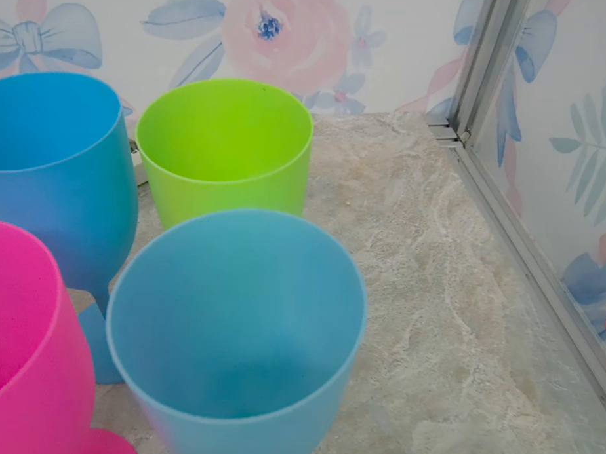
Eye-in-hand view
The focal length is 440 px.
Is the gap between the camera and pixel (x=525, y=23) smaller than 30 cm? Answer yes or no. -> No.
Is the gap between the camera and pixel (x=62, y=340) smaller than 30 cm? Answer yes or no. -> Yes.
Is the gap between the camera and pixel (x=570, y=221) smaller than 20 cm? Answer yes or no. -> No.
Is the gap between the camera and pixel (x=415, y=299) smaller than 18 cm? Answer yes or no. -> No.
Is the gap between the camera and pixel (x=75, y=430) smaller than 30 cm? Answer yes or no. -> Yes.
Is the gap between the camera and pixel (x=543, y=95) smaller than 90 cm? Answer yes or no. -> Yes.
